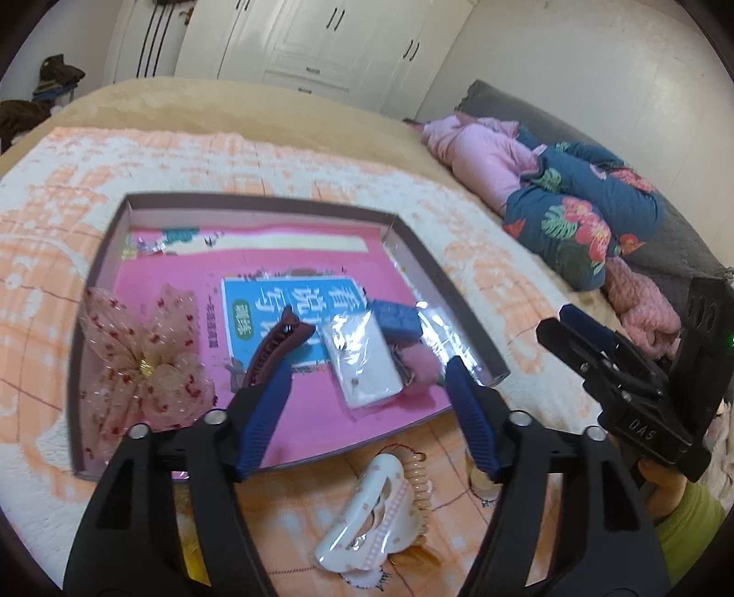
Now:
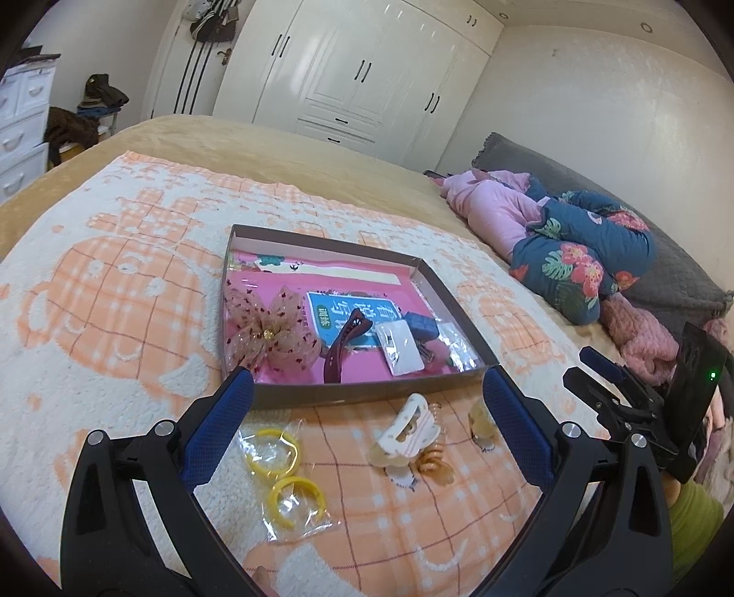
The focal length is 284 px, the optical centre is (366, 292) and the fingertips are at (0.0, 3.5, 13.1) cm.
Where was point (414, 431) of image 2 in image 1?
[380, 523]
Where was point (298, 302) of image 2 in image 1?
[195, 307]
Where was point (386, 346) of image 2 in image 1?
[338, 360]
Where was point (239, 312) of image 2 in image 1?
[102, 338]
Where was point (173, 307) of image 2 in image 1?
[46, 331]
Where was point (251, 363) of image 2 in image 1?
[119, 425]
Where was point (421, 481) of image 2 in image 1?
[393, 575]
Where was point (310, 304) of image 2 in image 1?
[223, 301]
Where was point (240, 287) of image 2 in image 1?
[107, 295]
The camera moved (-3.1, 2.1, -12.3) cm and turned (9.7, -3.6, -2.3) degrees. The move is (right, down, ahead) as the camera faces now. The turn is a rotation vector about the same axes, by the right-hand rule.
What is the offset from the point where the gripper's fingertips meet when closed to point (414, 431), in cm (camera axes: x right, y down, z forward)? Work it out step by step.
Match in image 1: (380, 523)
Lens distortion: too large to triangulate
Estimated depth ≈ 20.9 cm
Right of the camera ≈ 3.9 cm
Down from the camera ≈ 11.3 cm
From the fingertips = (right, down, depth) - fingertips = (3.9, 11.3, 20.9) - (0.0, 3.5, 13.1) = (3.9, 7.8, 7.8) cm
Between the fingers? no
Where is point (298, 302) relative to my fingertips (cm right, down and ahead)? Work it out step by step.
Match in image 1: (195, 307)
Lens distortion: too large to triangulate
Estimated depth ≈ 27.2 cm
Right of the camera ≈ -6.7 cm
Down from the camera ≈ 1.0 cm
From the fingertips = (right, down, depth) - fingertips = (-6.7, 1.0, 27.2) - (0.0, 3.5, 13.1) = (-6.7, -2.5, 14.1) cm
Between the fingers? no
